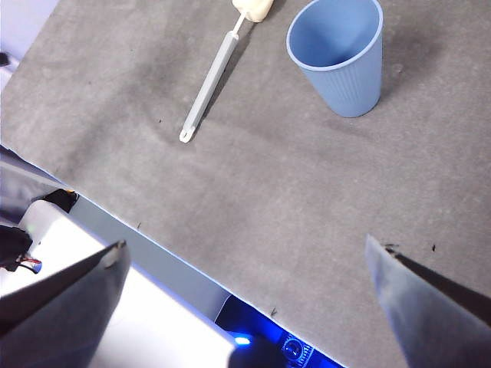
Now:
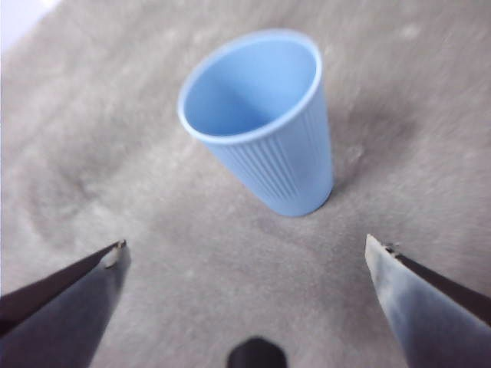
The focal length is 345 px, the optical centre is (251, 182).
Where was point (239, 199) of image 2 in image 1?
[312, 108]
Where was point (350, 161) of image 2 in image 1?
[392, 75]
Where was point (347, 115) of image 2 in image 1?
[391, 39]
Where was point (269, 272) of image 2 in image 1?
[338, 153]
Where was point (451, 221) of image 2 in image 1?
[458, 112]
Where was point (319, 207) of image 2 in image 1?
[371, 109]
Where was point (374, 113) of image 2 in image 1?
[410, 38]
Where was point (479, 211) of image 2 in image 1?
[477, 105]
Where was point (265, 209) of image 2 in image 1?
[331, 113]
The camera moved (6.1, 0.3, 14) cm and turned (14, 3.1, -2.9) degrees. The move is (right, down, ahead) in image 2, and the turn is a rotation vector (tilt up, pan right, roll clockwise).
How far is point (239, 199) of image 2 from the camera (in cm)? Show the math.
Match in image 1: (312, 108)
Lens distortion: small
Without the rotation = (312, 108) rotated by (-14, -3.1, 2.9) degrees = (293, 196)
Shift in x = 293 - 239 = 54 px
Pixels from centre = 293 - 251 = 42 px
Depth = (focal length × move right - pixels from centre × move ahead) / shift = (345 × 6.1 - 42 × 14) / 54 = (2104.5 - 588) / 54 = 1516.5 / 54 = 28.1 cm
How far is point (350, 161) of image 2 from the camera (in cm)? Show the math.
Match in image 1: (392, 75)
Lens distortion: small
Without the rotation = (392, 75) rotated by (-14, -3.1, 2.9) degrees = (368, 170)
Shift in x = 368 - 350 = 18 px
Pixels from centre = 368 - 251 = 117 px
Depth = (focal length × move right - pixels from centre × move ahead) / shift = (345 × 6.1 - 117 × 14) / 18 = (2104.5 - 1638) / 18 = 466.5 / 18 = 25.9 cm
